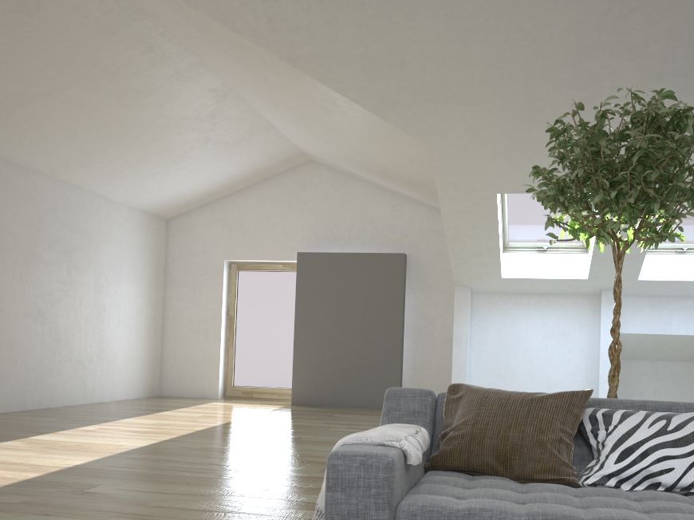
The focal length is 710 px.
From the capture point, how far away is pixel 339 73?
6.10m

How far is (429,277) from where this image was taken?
33.9 ft

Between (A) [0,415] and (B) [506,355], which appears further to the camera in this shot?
(B) [506,355]

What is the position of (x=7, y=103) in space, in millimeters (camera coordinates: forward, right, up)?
(7149, -3211, 1466)

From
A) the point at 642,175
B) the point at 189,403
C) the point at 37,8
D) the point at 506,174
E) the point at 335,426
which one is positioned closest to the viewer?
the point at 642,175

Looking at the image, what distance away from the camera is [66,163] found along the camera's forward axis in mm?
8670

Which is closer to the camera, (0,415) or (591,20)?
(591,20)

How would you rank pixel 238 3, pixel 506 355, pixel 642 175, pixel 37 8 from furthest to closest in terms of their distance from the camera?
pixel 506 355 → pixel 37 8 → pixel 238 3 → pixel 642 175

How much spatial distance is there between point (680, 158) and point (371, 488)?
179cm

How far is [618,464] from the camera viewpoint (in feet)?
7.32

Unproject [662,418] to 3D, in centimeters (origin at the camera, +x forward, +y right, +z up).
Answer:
(235, 109, -54)

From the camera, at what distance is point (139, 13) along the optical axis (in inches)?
255

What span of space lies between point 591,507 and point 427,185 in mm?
7025

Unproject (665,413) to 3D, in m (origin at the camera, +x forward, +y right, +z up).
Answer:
(2.39, 1.12, -0.54)

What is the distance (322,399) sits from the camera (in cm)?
1016

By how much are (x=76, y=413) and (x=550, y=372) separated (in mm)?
5754

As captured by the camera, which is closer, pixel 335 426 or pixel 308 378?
pixel 335 426

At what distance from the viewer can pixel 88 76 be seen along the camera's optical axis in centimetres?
713

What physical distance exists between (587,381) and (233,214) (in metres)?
5.85

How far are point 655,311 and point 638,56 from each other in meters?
4.23

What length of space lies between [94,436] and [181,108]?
12.6 ft

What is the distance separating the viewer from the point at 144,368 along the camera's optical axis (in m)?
10.7

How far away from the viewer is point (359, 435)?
7.11 ft
